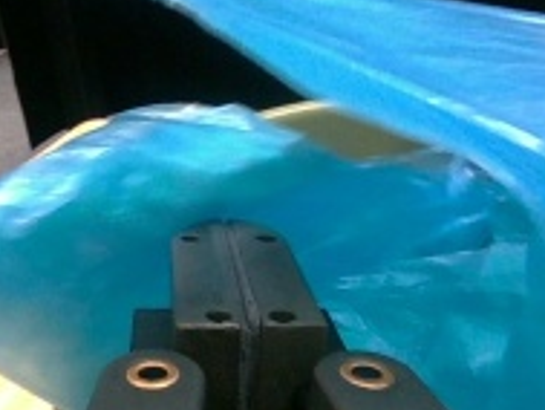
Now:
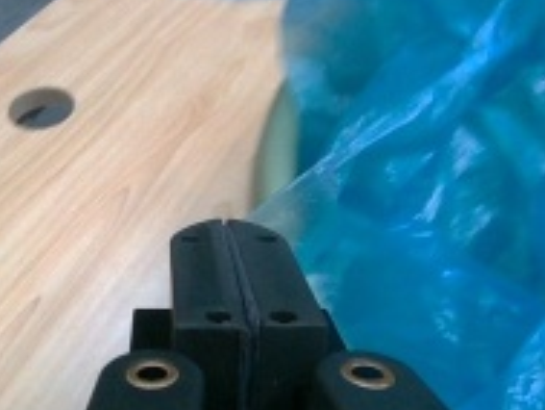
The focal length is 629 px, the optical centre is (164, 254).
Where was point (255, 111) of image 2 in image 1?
hidden
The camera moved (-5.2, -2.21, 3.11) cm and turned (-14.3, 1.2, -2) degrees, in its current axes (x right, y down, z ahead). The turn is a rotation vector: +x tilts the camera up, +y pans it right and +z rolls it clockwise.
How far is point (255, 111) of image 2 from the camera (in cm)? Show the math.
Match in image 1: hidden, so can't triangulate
Depth ≈ 45.6 cm
